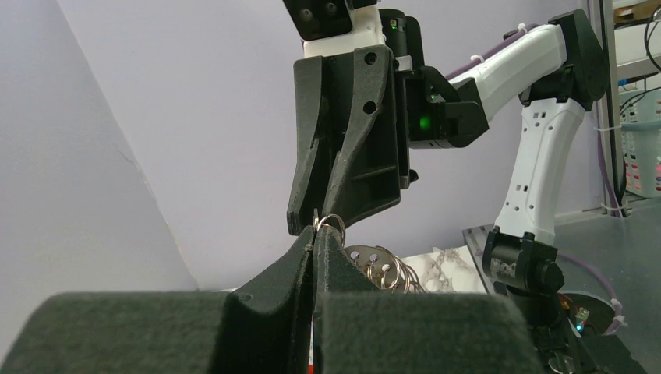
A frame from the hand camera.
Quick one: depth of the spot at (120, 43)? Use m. 0.768 m
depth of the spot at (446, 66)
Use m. 0.687 m
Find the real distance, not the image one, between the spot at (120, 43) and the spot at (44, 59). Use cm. 15.0 cm
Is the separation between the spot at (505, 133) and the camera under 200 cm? yep
